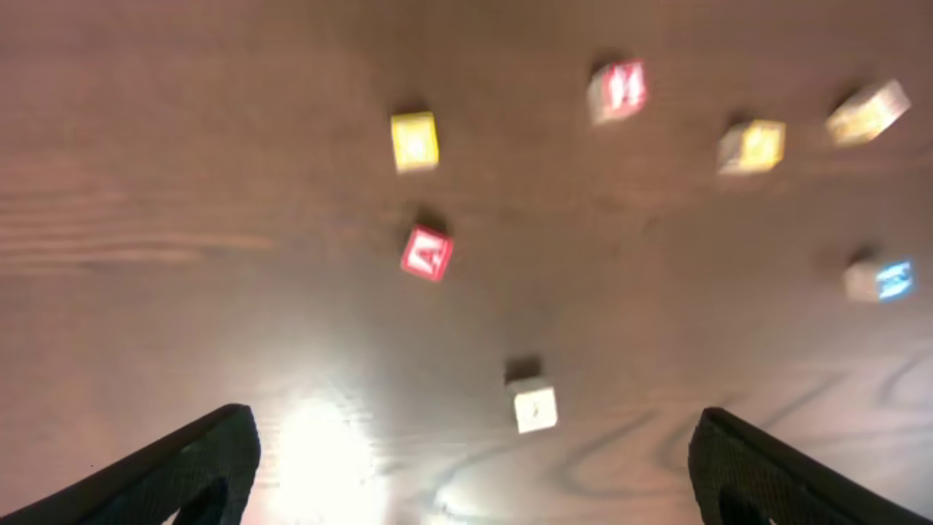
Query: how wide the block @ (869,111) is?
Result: 0.037 meters
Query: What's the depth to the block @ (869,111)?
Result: 0.389 meters
